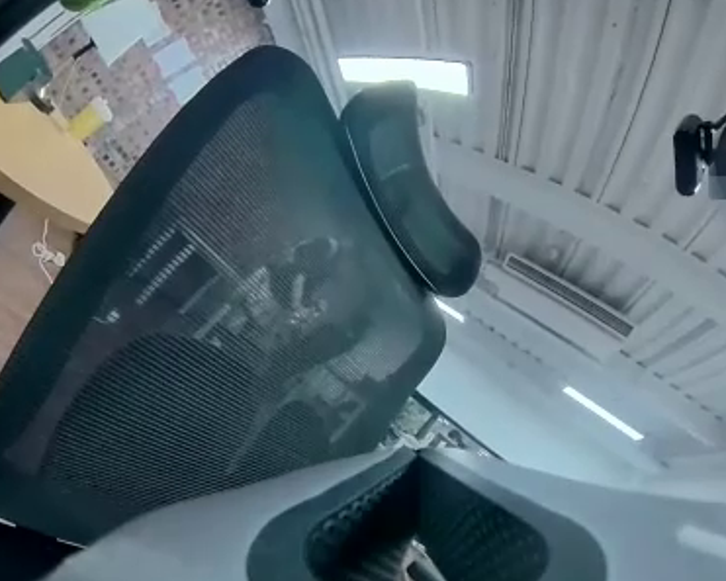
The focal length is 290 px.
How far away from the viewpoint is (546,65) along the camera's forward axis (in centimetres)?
131.7

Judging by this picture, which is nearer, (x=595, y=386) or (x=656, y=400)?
(x=656, y=400)

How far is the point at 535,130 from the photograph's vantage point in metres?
1.693

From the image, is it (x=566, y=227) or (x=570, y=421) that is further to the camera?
(x=570, y=421)

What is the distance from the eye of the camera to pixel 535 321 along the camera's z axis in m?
2.880

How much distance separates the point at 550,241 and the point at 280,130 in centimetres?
266.7

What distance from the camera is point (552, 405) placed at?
339.1 centimetres

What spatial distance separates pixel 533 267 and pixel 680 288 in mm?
1256

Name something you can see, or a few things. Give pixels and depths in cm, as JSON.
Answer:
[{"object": "headrest", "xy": [411, 192], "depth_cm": 40.8}]

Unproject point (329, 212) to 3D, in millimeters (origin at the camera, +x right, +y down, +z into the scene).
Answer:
(-38, -88, 328)

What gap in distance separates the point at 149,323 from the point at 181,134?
0.151 m

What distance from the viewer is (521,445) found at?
3231 millimetres

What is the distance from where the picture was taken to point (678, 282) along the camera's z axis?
1321 millimetres

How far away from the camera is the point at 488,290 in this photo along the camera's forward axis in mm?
3092

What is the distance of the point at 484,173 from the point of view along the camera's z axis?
2.179m

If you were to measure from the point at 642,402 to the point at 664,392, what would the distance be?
28.5 cm

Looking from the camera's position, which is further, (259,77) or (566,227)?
(566,227)

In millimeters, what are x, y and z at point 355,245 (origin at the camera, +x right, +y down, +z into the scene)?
(-10, -55, 364)
